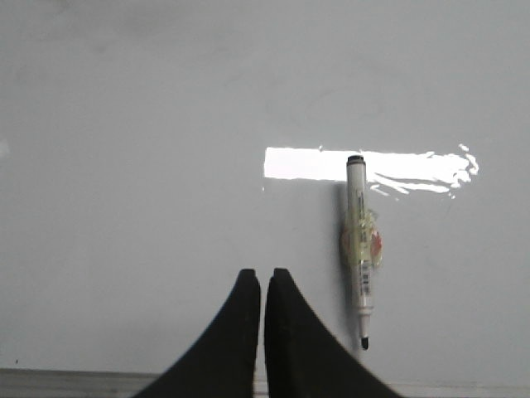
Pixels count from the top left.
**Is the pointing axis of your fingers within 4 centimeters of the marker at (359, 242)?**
No.

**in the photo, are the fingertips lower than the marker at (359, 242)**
Yes.

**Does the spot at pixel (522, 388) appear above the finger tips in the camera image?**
No.

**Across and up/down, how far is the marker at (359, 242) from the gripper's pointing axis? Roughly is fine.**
Right by 7 centimeters, down by 7 centimeters.

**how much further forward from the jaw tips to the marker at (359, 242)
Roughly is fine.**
17 centimeters.

